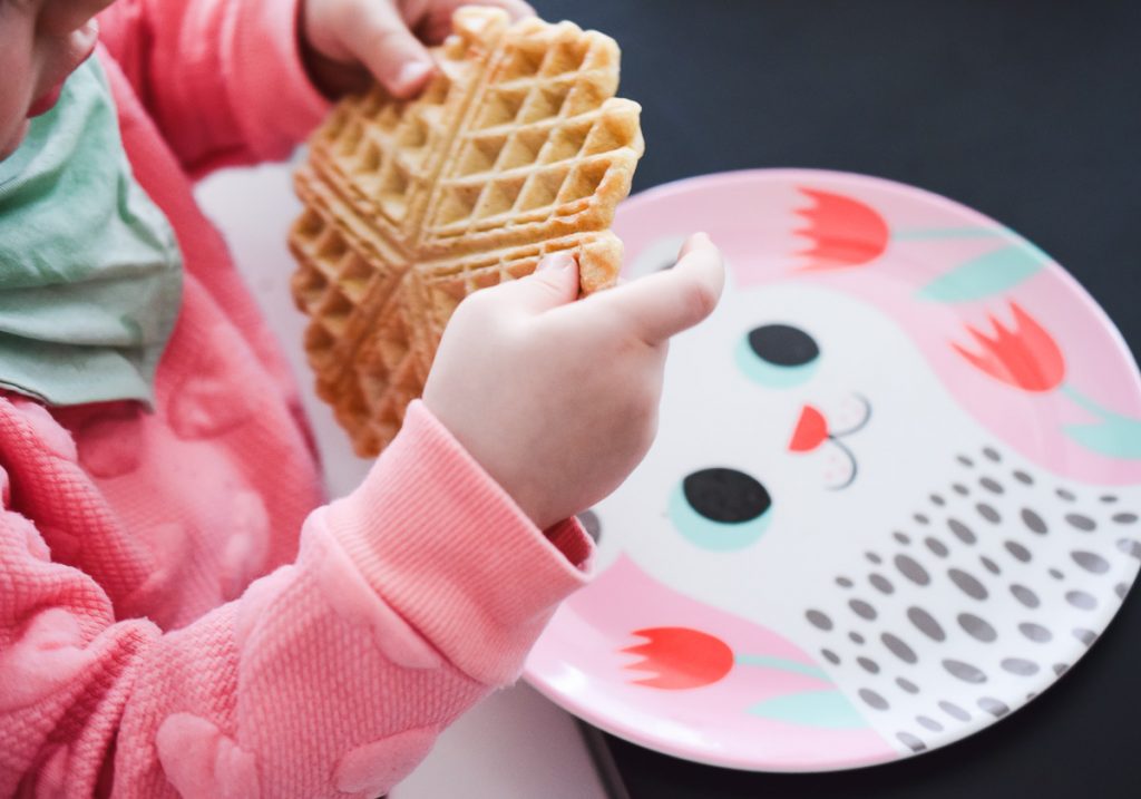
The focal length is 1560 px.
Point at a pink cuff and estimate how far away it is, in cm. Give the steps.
Location: (457, 552)
Edge pixels: (374, 465), (536, 636)
Apparent size = sqrt((536 - 374)**2 + (636 - 465)**2) = 236 px
Real size ~ 7.0 cm
Depth = focal length * real size / apparent size = 1560 * 7.0 / 236 = 46.3 cm
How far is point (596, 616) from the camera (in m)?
0.599
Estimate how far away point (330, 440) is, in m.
0.691
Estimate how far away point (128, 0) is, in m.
0.674
